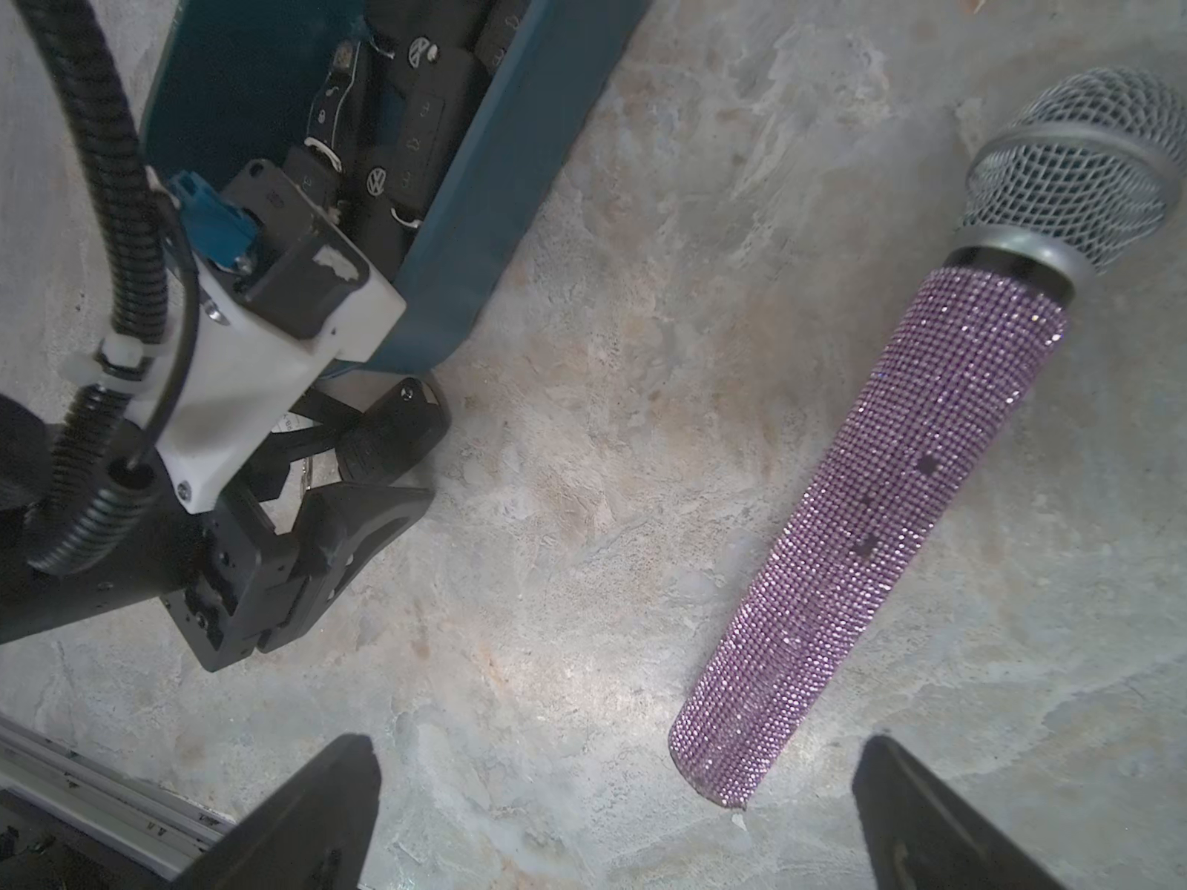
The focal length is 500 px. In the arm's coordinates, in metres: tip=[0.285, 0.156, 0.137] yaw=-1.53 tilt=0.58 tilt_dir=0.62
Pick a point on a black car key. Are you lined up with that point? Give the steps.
Black car key: pixel (394, 430)
Going straight down, the gripper lands at: (715, 595)
Offset right in the picture ≈ -0.154 m
Offset up in the picture ≈ 0.068 m
Picture right, in the arm's axes = (cos(yaw), sin(yaw)) = (cos(-1.53), sin(-1.53)) = (0.041, -0.999)
Picture up, in the arm's axes = (-sin(yaw), cos(yaw)) = (0.999, 0.041)
Move = offset right · picture right + offset up · picture up = -0.154 · (0.041, -0.999) + 0.068 · (0.999, 0.041) = (0.062, 0.157) m
New position = tip + move = (0.285, 0.156) + (0.062, 0.157) = (0.347, 0.313) m
Distance to move = √(0.062² + 0.157²) = 0.169 m
Lined up (within 0.02 m)? 0.169 ≥ 0.02, so no
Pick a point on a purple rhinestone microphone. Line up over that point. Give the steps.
Purple rhinestone microphone: pixel (914, 478)
Going straight down, the gripper lands at: (715, 595)
Offset right in the picture ≈ 0.066 m
Offset up in the picture ≈ 0.048 m
Picture right, in the arm's axes = (cos(yaw), sin(yaw)) = (cos(-1.53), sin(-1.53)) = (0.041, -0.999)
Picture up, in the arm's axes = (-sin(yaw), cos(yaw)) = (0.999, 0.041)
Move = offset right · picture right + offset up · picture up = 0.066 · (0.041, -0.999) + 0.048 · (0.999, 0.041) = (0.051, -0.064) m
New position = tip + move = (0.285, 0.156) + (0.051, -0.064) = (0.336, 0.092) m
Distance to move = √(0.051² + (-0.064)²) = 0.082 m
Lined up already (within 0.02 m)? 0.082 ≥ 0.02, so no
